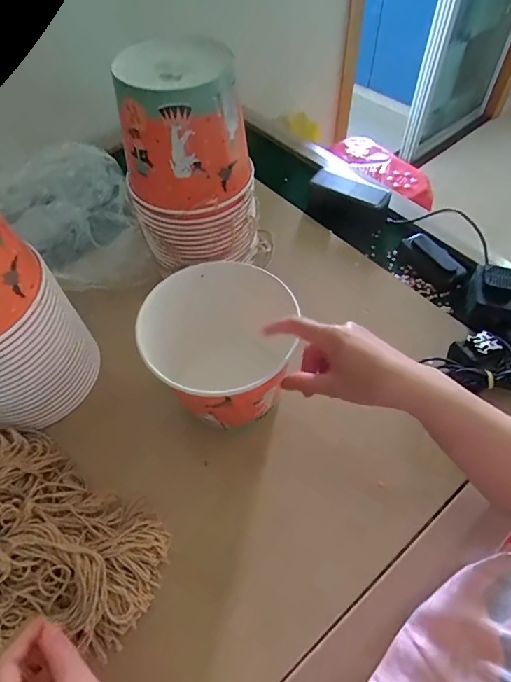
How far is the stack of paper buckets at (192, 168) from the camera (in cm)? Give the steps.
Edge pixels: (168, 39), (203, 262)
Real span ≈ 27.9 cm
Span in the image = sqrt((203 - 168)^2 + (262 - 39)^2) = 226 px
Focal length ≈ 420 px
Distance from the camera = focal length * real span / span in the image = 420 * 27.9 / 226 = 51.8 cm
